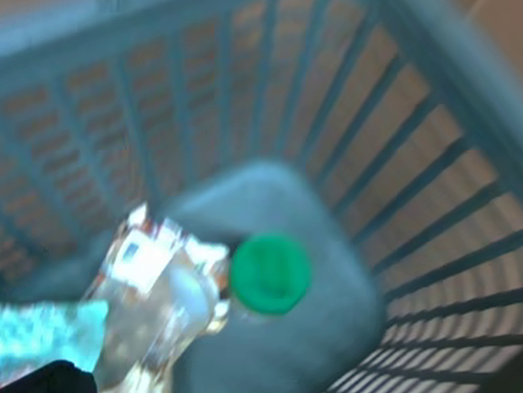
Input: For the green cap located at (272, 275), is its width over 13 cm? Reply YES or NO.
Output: NO
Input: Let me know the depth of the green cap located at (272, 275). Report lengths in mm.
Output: approximately 388 mm
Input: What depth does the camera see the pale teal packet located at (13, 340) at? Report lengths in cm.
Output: approximately 36.7 cm
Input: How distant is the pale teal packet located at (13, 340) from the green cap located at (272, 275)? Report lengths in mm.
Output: approximately 212 mm
